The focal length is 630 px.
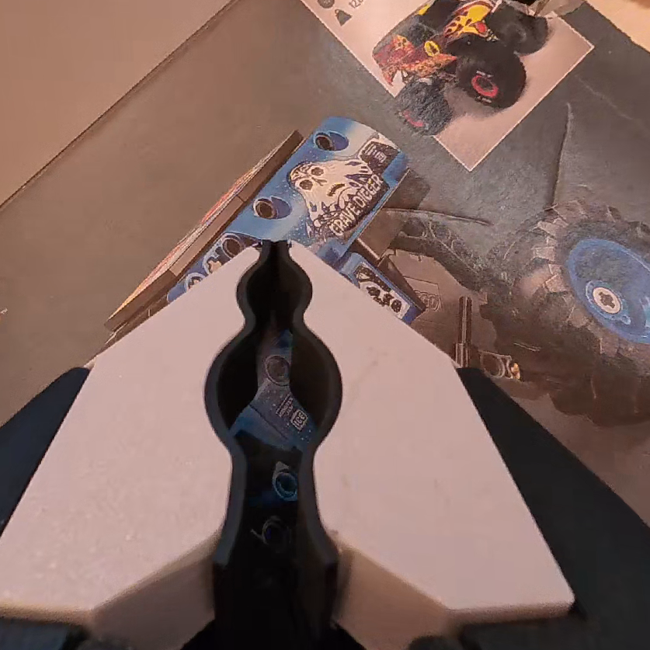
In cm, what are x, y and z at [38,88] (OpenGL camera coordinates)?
(-10.9, 8.9, -22.5)

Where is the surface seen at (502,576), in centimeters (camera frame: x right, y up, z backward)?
(1.8, -2.7, -6.8)

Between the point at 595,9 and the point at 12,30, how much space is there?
20.2 cm

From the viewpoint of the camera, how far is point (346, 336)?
0.338 ft

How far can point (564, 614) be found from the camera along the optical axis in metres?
0.07

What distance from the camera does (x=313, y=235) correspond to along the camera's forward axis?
0.15m

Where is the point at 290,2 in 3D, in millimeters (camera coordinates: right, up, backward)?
(-10, 85, -163)

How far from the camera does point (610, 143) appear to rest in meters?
0.16

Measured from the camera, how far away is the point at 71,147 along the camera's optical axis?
0.15m

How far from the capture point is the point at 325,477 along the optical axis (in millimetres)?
78

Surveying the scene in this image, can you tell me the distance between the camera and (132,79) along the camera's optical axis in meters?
0.23

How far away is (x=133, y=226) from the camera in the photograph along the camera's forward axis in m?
0.15

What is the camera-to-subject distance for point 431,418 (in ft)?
0.29
